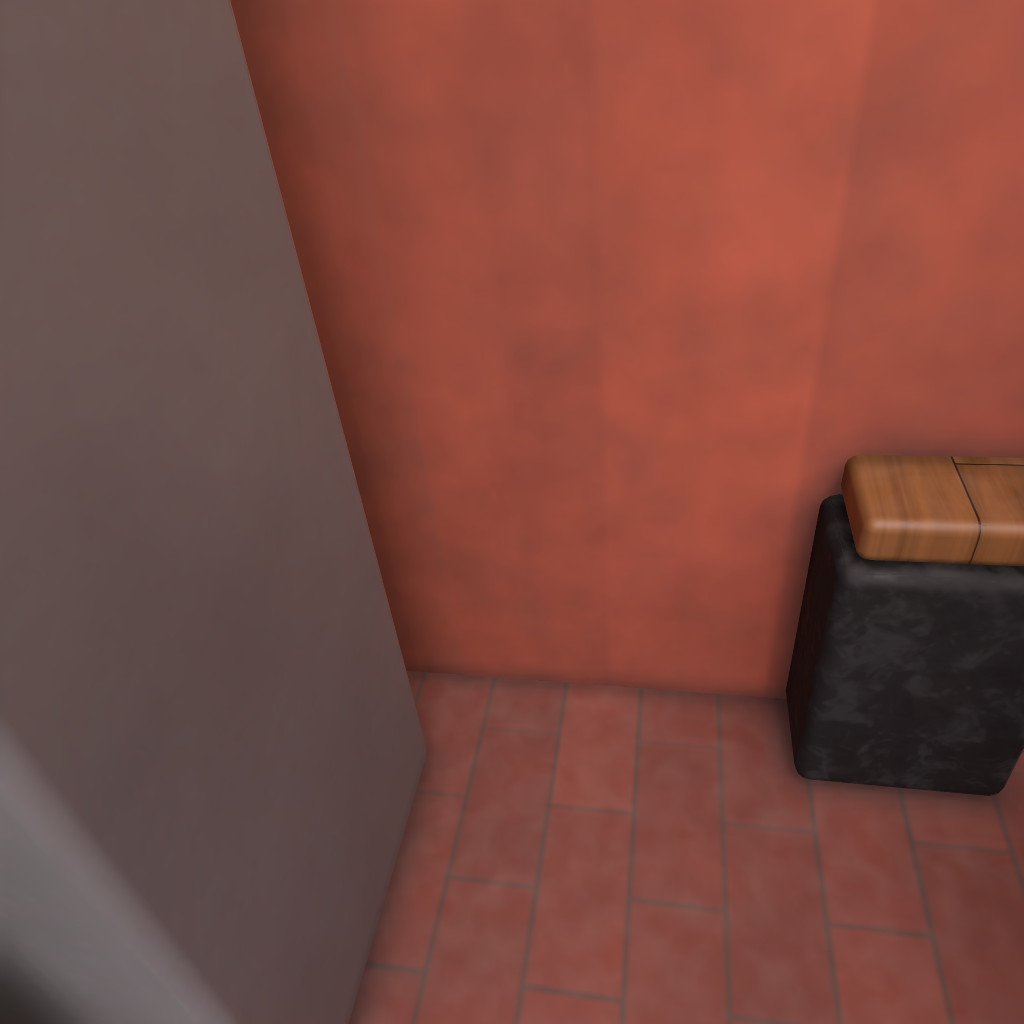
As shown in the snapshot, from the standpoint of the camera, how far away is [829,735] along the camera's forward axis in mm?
1057

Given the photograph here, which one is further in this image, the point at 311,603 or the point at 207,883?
the point at 311,603

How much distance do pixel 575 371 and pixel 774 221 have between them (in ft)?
0.881

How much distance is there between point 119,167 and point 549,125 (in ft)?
1.424

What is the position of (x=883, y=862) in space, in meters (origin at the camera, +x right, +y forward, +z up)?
(0.478, 1.037, -0.451)

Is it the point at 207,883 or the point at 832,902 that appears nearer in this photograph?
the point at 207,883

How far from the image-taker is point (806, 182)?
30.74 inches

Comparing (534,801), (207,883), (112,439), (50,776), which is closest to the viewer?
(50,776)

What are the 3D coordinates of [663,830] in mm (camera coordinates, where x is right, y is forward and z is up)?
(207, 1098, -435)

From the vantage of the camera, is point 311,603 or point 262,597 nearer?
point 262,597

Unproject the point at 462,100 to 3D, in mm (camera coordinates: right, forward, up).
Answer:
(-48, 787, 402)

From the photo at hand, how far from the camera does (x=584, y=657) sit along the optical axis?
4.158ft

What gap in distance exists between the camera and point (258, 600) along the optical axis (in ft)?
2.263

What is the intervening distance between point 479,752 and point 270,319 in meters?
0.767

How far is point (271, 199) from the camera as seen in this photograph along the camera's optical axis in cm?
68.9

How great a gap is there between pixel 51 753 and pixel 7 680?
59mm

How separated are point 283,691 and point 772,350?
0.626m

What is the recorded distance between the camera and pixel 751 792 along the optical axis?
1130 mm

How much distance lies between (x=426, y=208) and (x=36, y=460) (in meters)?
0.539

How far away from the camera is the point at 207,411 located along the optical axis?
60.4 cm

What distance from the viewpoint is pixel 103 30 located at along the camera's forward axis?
1.581 feet

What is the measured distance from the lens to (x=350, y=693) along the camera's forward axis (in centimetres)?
90.2

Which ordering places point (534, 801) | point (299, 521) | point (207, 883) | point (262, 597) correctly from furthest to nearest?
1. point (534, 801)
2. point (299, 521)
3. point (262, 597)
4. point (207, 883)
